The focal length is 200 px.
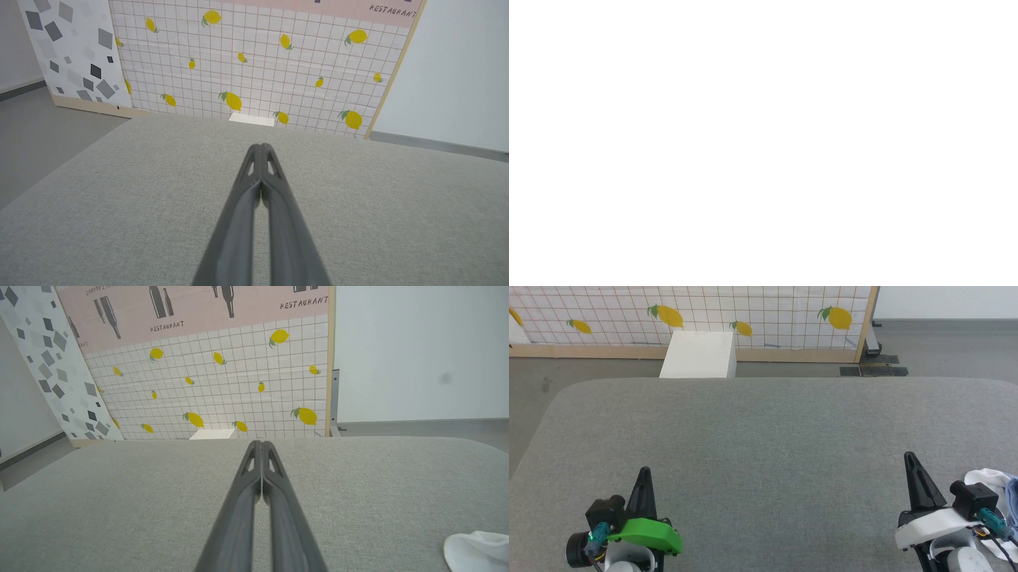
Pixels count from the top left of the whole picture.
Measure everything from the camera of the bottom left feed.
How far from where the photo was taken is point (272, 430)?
0.990 meters

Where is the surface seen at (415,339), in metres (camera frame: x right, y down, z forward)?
(0.708, -0.389, 0.838)

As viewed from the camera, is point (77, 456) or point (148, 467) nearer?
point (148, 467)

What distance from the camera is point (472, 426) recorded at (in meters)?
0.939

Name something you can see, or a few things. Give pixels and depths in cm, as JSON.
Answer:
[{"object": "plain white wall", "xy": [417, 353], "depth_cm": 86.0}]

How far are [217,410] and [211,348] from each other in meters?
0.303

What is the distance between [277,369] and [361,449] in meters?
0.574

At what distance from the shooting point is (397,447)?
36.1 cm

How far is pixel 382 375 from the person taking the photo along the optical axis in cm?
93.4

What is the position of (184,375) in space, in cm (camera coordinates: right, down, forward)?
(-34.0, -25.7, 95.9)

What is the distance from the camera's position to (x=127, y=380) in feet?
3.429

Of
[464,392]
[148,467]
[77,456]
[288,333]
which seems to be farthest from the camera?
[464,392]

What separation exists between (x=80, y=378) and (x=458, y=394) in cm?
200.8

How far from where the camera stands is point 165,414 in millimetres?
1096

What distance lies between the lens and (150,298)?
2.704 ft

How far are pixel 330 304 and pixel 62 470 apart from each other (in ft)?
3.141

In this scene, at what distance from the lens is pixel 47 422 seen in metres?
1.607

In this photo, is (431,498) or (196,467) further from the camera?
(196,467)
